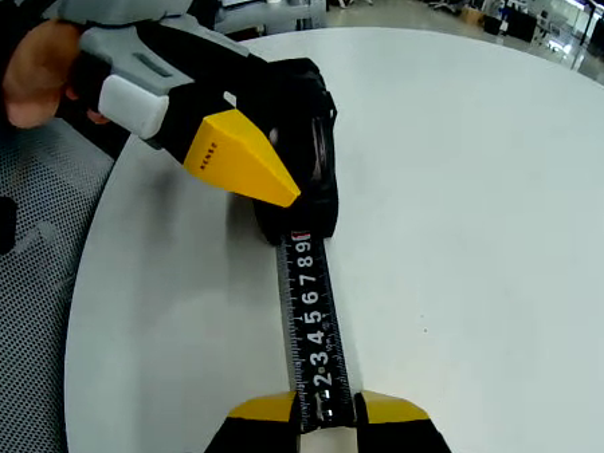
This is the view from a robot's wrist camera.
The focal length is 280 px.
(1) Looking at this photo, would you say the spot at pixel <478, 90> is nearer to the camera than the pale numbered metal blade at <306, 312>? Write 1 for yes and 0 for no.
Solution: 0
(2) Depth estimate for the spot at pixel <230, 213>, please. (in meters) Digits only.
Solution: 0.185
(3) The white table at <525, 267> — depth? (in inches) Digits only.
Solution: 5.5
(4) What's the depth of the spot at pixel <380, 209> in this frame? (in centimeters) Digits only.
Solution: 17.4
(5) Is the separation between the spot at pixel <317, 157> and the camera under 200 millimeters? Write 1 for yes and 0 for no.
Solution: 1
